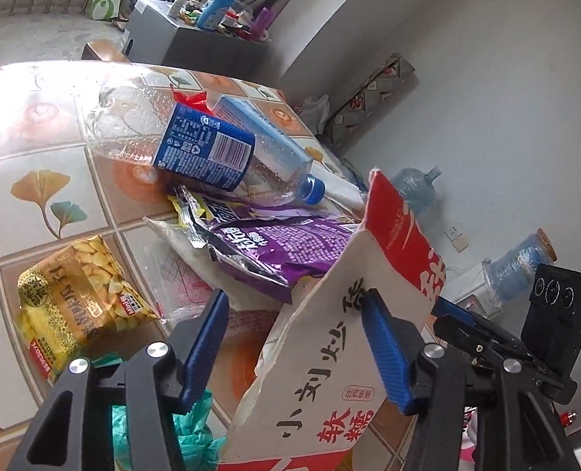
Point to the red-and-white paper bag.
=> (319,382)
How far back from the lens is the yellow chip packet? A rough figure will do. Write numbers in words.
=> One hundred twenty-one millimetres
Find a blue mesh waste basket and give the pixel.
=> Not in frame
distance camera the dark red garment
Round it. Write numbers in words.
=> Dark red garment not found
